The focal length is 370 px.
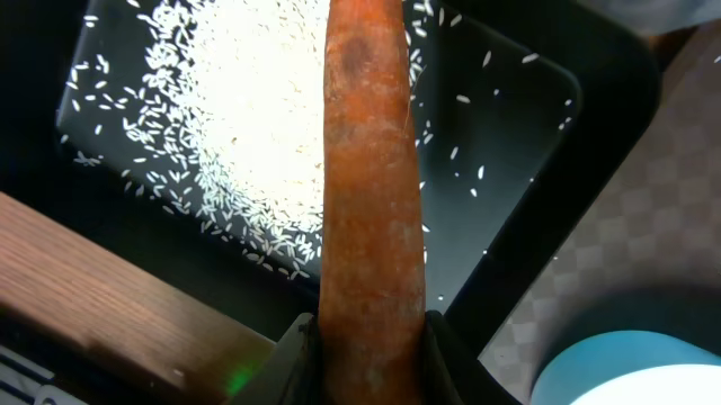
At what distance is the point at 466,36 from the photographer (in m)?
0.17

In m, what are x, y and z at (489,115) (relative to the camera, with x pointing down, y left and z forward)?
(-0.043, -0.062, 0.179)

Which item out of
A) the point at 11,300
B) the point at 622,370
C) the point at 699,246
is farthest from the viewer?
the point at 11,300

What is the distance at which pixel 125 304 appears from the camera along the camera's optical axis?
9.17 inches

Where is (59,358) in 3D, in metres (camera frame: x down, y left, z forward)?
(0.103, 0.202, 0.240)

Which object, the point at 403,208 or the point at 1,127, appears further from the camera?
the point at 1,127

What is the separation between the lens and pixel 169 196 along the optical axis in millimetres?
210

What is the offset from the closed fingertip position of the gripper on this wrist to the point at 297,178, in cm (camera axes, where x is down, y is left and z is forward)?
(-4.7, 3.4, 10.2)

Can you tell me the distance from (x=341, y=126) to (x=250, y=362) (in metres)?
0.19

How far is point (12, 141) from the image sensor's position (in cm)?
19.4

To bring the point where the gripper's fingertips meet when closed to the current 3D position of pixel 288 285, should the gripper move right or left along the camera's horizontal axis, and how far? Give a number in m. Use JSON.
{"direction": "left", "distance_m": 0.042}

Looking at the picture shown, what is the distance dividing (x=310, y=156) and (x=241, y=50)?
0.06m

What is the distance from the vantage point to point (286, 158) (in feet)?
0.64

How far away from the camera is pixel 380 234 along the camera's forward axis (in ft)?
0.28

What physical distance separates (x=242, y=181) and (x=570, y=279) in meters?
0.18

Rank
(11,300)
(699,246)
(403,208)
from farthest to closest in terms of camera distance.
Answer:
1. (11,300)
2. (699,246)
3. (403,208)

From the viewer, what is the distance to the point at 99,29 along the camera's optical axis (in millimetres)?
194

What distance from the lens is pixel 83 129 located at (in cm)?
20.8

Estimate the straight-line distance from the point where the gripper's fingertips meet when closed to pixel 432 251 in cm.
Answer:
10.8

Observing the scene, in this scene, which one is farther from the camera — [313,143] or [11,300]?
[11,300]

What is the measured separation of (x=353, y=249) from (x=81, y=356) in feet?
0.88

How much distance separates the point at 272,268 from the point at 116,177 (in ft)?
0.34

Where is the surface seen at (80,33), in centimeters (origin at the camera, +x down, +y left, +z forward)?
(-9.2, 15.3, 19.6)

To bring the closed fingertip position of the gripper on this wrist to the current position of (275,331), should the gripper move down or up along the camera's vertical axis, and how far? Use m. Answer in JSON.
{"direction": "down", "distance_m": 0.030}

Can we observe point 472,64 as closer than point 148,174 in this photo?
Yes

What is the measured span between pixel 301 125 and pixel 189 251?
9.3 centimetres

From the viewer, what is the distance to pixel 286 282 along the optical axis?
0.21 metres
